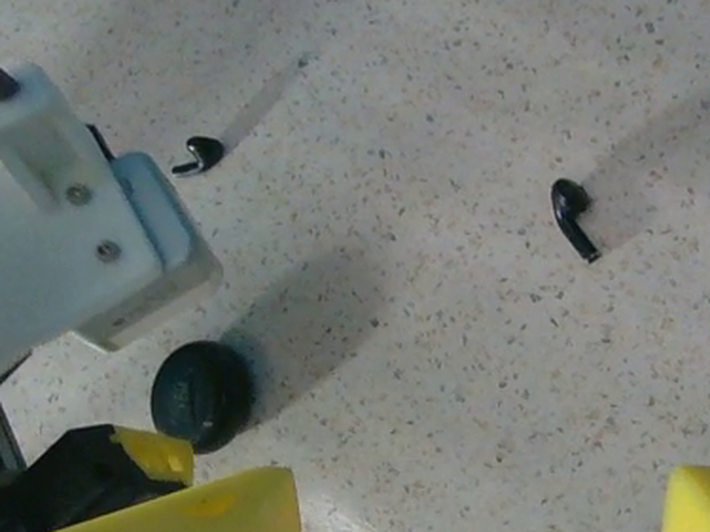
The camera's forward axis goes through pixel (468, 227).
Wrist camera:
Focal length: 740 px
Operator: From the gripper's fingertips, what is the position of the dark earbud, in inches? Axes: x right, y down, z forward.
Robot: [1.5, -1.4, 7.3]
